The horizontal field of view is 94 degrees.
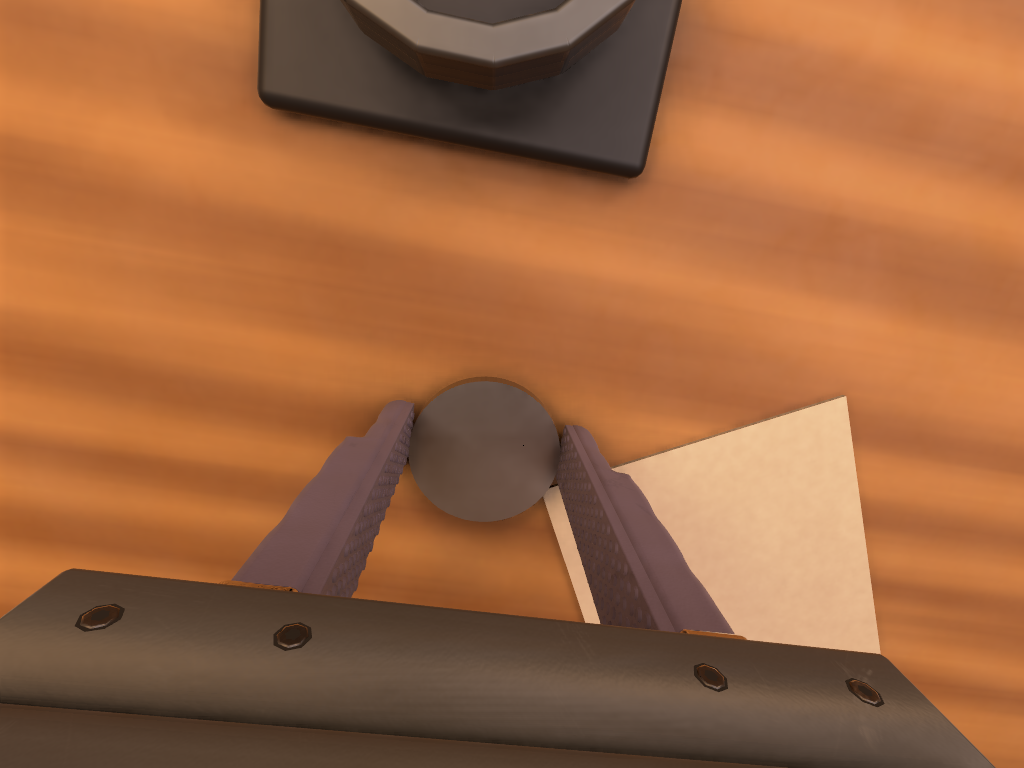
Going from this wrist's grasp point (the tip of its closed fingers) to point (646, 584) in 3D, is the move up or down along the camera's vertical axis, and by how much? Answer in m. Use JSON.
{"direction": "down", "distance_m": 0.021}

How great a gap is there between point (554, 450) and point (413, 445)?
5.9 cm

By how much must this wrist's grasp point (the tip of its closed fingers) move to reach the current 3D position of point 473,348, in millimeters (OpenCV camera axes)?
(-5, -39, -8)

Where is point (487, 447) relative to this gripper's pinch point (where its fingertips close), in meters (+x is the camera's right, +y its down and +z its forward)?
(0.001, 0.003, -0.004)

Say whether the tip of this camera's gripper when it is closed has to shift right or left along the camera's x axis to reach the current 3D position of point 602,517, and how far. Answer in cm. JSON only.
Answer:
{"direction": "right", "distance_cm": 3.7}

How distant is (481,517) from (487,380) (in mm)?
62

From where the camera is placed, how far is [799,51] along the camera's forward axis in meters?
0.176

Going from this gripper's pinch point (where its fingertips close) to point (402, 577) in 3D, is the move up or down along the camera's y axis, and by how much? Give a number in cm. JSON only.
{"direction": "down", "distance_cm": 6.7}

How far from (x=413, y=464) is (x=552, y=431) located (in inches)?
2.38

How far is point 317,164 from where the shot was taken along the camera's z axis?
17.8cm

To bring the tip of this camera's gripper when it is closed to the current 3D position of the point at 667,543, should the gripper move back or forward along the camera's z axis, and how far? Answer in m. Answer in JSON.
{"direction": "back", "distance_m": 0.083}

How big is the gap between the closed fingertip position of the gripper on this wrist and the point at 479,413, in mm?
15

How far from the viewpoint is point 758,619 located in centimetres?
23.9

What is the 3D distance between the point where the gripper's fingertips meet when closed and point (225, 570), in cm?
13.7

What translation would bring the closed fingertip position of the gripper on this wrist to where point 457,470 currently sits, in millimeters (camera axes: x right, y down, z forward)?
(-12, 13, -2)

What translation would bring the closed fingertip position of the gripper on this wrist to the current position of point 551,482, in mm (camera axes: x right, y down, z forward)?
(28, 19, 1)

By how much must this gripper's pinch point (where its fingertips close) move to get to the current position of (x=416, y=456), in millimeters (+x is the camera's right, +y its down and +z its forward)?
(-29, 7, -5)

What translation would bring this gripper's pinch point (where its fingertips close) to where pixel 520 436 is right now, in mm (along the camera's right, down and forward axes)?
(15, -2, -5)

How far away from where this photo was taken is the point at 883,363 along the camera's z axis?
20.9 cm

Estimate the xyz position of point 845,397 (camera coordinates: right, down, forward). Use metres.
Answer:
(0.146, 0.006, 0.210)
